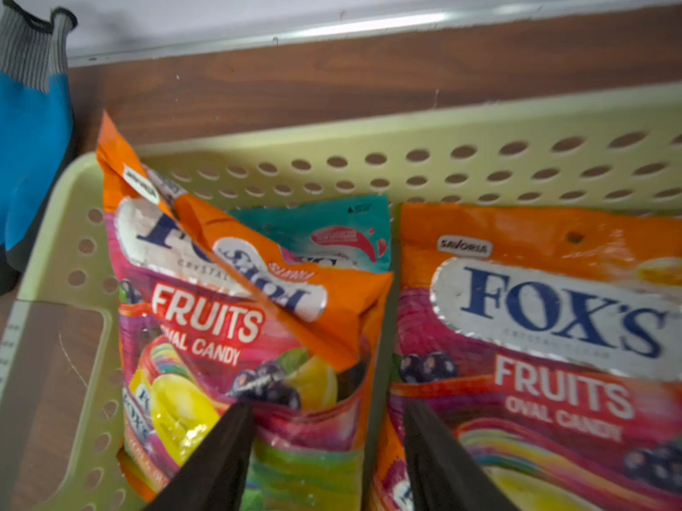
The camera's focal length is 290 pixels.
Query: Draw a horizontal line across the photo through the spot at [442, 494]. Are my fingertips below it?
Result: No.
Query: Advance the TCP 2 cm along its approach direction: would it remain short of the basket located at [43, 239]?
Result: yes
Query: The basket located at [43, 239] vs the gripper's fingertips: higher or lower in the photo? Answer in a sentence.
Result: The basket located at [43, 239] is higher in the photo.
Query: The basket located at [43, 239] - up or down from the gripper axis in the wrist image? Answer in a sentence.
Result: For the fingers to point right at the basket located at [43, 239], the wrist-cam view says move up.
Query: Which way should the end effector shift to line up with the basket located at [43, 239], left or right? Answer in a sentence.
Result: For alignment with the basket located at [43, 239], the direction of travel is left.
